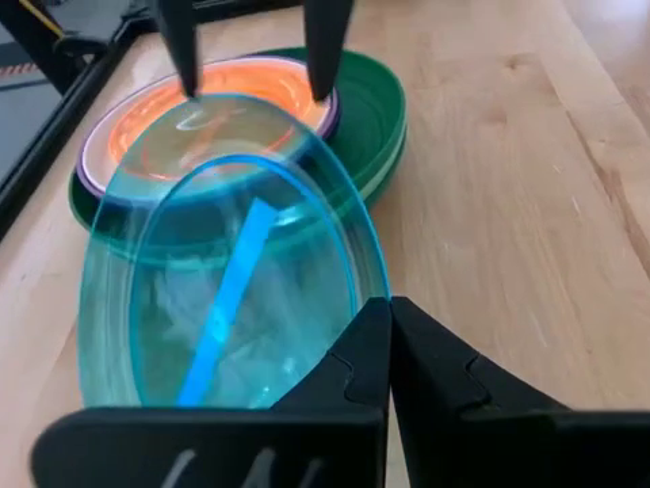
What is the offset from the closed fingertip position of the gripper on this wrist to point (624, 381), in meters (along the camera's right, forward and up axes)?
(0.132, 0.097, -0.047)

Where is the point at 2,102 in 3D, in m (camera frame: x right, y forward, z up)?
(-1.945, 2.734, 0.853)

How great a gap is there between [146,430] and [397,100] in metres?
0.302

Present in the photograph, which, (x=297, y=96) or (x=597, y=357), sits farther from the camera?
(x=297, y=96)

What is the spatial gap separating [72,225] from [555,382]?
377 millimetres

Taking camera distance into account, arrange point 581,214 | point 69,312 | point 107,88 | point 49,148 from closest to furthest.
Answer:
1. point 581,214
2. point 69,312
3. point 49,148
4. point 107,88

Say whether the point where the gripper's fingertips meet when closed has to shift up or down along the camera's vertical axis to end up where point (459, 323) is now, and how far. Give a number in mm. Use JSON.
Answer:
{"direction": "down", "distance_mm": 25}

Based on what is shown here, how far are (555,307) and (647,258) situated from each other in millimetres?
66

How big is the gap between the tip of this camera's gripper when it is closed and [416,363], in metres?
0.033

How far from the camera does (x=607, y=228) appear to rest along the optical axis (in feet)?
0.865

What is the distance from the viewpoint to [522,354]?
22.5cm

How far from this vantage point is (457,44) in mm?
437

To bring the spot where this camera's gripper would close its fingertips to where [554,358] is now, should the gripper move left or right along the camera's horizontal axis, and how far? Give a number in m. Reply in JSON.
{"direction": "right", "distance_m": 0.104}

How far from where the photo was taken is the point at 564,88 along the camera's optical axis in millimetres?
360

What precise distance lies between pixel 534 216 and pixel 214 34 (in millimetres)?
472

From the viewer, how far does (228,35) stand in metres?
0.558

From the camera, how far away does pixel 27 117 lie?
2.541 metres

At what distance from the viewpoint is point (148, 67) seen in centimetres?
55.0

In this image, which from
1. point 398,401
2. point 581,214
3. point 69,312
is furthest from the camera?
point 69,312

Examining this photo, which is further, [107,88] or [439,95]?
[107,88]

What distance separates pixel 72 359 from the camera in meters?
0.287

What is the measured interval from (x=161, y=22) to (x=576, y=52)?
0.403 m

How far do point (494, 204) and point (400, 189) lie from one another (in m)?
0.068

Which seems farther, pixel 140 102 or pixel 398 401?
pixel 140 102

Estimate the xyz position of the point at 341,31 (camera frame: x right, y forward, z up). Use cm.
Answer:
(0.5, 12.5, 6.0)

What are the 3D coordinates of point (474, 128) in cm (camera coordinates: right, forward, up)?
(12.2, 35.1, 9.4)

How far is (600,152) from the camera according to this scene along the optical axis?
30.6 cm
